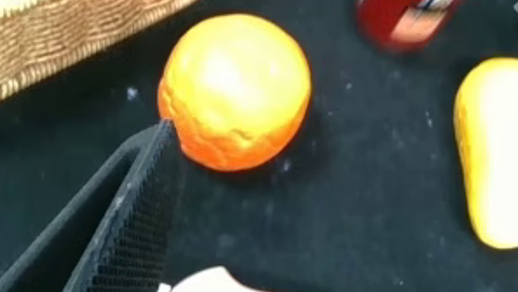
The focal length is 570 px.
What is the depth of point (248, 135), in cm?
25.4
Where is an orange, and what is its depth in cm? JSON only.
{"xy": [236, 83], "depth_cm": 24.9}
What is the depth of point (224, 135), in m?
0.253
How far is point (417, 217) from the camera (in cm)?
33.0
